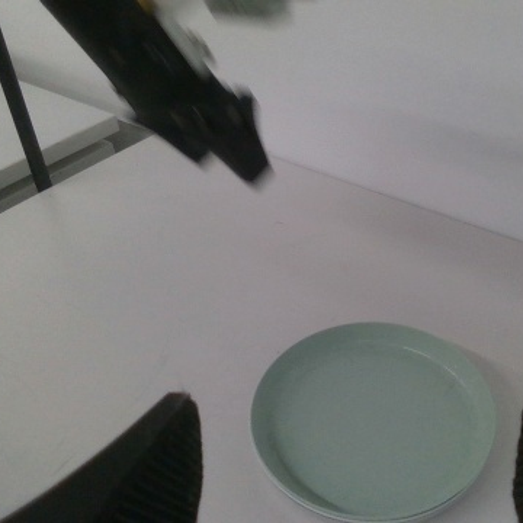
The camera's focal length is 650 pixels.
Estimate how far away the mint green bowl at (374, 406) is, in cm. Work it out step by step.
Physical size ≈ 18.6 cm
Edge pixels: (252, 422), (494, 422)
Apparent size = 494 - 252 = 242 px
Distance = focal length × physical size / apparent size = 650 × 18.6 / 242 = 50.0 cm
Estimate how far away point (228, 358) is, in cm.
58.0
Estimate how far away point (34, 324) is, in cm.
63.5
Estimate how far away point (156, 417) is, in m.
0.103
